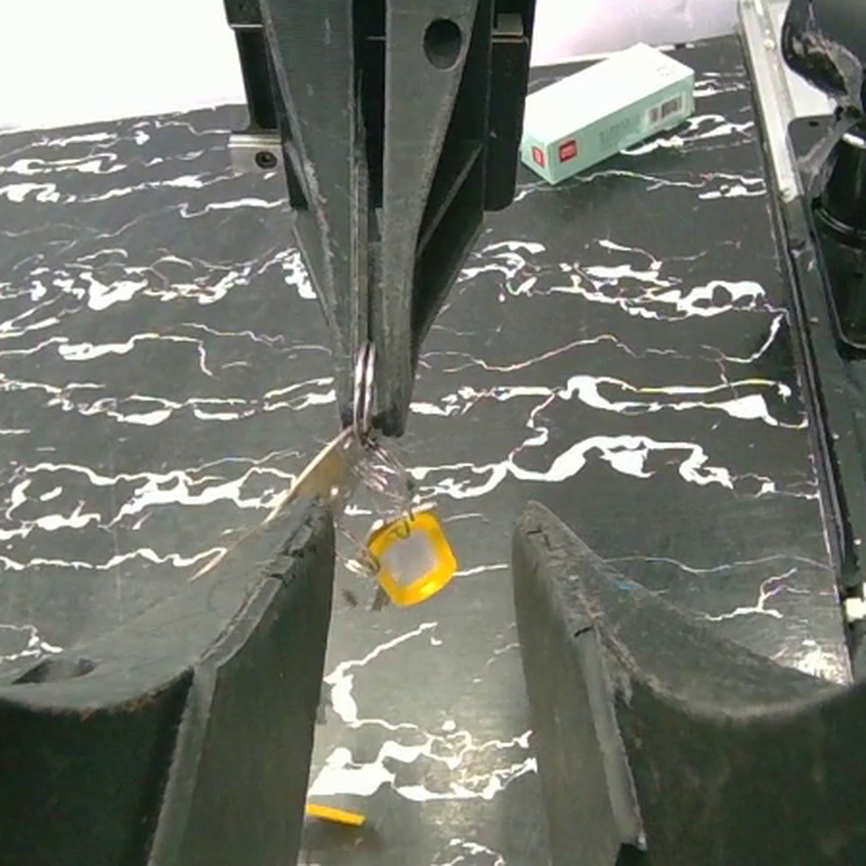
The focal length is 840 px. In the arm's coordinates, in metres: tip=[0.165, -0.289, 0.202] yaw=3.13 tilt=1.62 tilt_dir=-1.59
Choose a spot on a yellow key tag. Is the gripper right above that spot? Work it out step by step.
Yellow key tag: at (410, 557)
Where the gripper would land: (532, 829)
Gap right in the picture ≈ -0.007 m
Gap up in the picture ≈ 0.008 m
Picture right, in the arm's axes = (cos(yaw), sin(yaw)) = (cos(3.13), sin(3.13)) = (-1.000, 0.012)
Picture up, in the arm's axes = (-sin(yaw), cos(yaw)) = (-0.012, -1.000)
Move = gap right × picture right + gap up × picture up = -0.007 × (-1.000, 0.012) + 0.008 × (-0.012, -1.000) = (0.007, -0.008) m
Goal = tip + move = (0.165, -0.289) + (0.007, -0.008) = (0.172, -0.297) m
Length of the move = √(0.007² + (-0.008)²) = 0.011 m
Lined up (within 0.02 m)? 0.011 < 0.02, so yes
